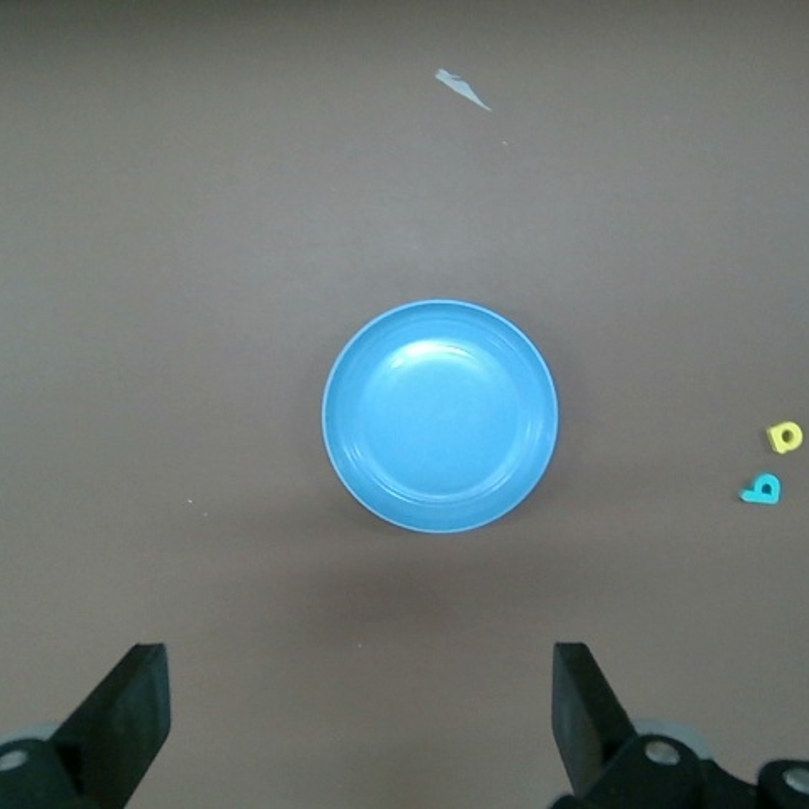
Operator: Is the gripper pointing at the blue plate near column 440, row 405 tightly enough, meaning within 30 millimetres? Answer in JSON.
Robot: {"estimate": false}
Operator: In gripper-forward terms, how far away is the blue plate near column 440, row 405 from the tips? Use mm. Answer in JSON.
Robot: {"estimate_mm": 407}
